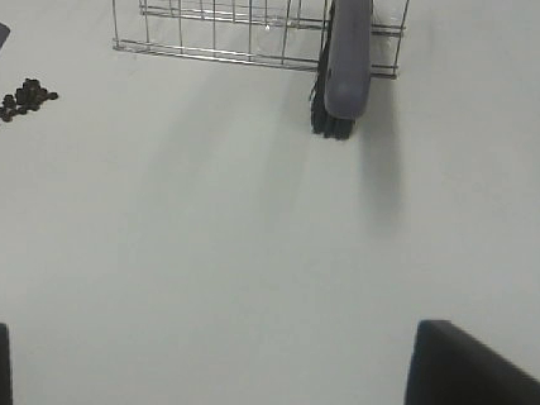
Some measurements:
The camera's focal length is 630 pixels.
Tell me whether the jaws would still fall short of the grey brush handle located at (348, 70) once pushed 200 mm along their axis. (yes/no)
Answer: yes
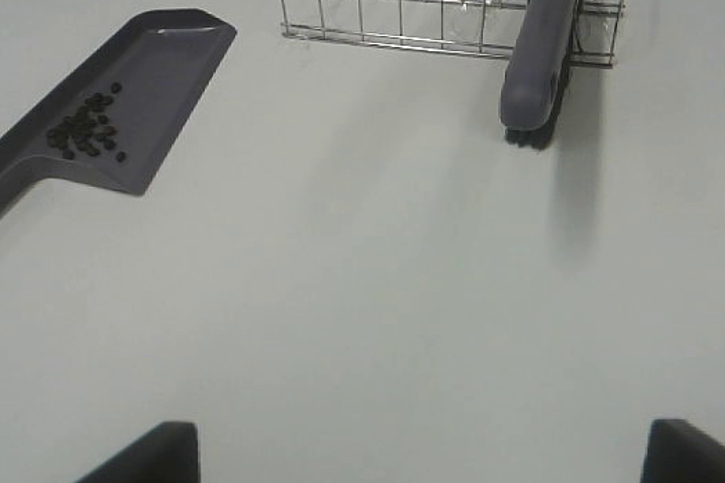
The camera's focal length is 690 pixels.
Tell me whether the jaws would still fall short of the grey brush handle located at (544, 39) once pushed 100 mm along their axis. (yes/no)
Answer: yes
